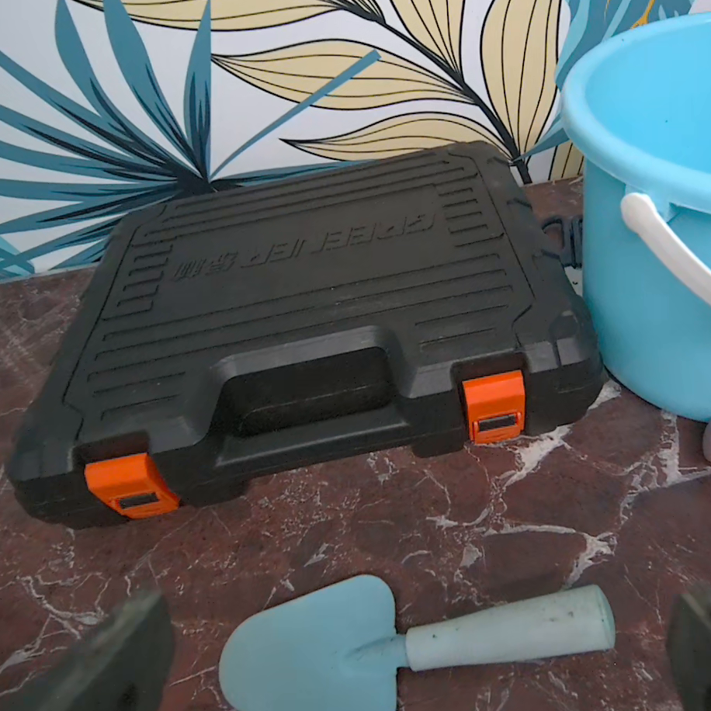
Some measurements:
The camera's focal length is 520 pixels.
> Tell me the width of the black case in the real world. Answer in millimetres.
It measures about 347 mm.
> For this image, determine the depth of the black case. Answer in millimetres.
Looks like 356 mm.
